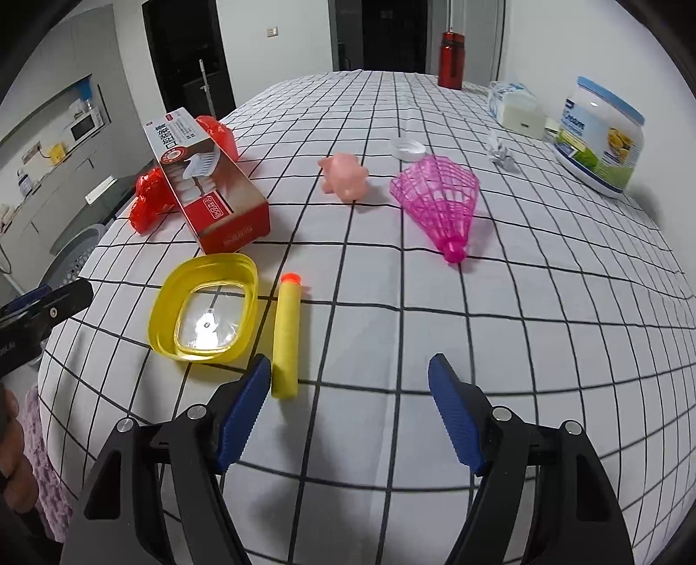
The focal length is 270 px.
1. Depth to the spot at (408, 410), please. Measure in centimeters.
11.4 cm
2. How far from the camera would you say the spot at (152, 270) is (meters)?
0.175 m
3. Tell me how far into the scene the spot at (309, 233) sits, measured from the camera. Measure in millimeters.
185 mm
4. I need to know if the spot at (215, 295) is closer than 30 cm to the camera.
yes
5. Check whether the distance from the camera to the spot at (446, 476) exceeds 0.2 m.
no
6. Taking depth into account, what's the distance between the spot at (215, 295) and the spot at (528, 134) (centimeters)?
52.9 cm
